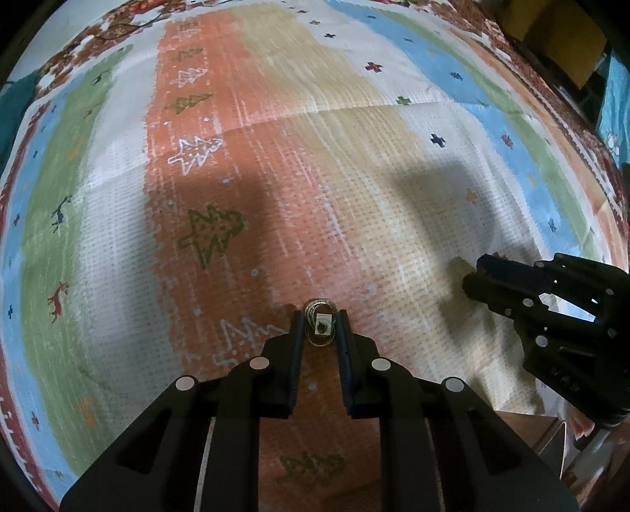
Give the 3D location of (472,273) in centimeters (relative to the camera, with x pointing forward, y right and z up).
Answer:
(13.1, 9.6, -0.8)

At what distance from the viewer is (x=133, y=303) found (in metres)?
0.110

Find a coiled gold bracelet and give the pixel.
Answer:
[320, 329]

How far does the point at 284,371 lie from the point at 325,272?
64mm

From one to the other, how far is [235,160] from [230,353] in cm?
11.8

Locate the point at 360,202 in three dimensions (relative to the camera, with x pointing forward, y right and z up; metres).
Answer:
(0.146, 0.026, 0.036)

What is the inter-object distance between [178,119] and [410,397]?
0.228m

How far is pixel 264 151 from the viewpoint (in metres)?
0.148

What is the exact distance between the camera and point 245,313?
12.0 cm

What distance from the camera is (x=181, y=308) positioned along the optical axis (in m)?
0.115

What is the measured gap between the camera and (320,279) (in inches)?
5.09

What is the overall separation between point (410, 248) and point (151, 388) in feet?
0.574

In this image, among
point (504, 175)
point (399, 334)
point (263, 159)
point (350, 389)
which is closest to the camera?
point (350, 389)

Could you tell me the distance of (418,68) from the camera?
215 millimetres

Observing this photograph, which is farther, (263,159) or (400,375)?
(263,159)

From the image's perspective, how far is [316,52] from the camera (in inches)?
7.83

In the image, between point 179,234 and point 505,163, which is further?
point 505,163

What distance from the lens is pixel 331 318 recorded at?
0.401 feet
